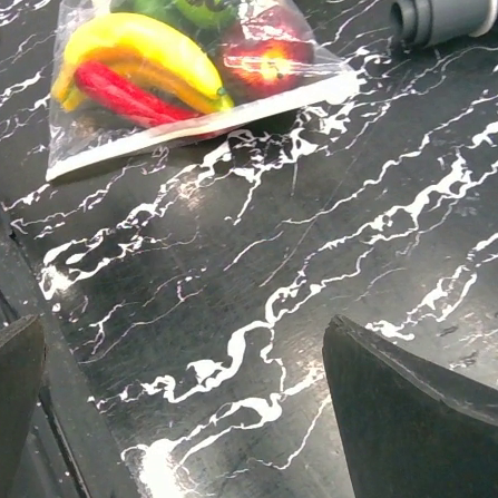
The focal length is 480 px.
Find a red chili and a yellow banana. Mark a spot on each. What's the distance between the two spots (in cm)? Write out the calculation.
Red chili: pixel (107, 88), depth ≈ 40.5 cm
Yellow banana: pixel (120, 38), depth ≈ 38.9 cm
Offset in the image plane ≈ 3.8 cm
Depth offset = 40.5 - 38.9 = 1.6 cm
Distance = √(offset in the image plane² + depth offset²) = √(3.8² + 1.6²) = 4.1 cm
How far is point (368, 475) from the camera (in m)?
0.113
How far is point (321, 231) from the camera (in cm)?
36.4
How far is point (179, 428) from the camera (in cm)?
32.6
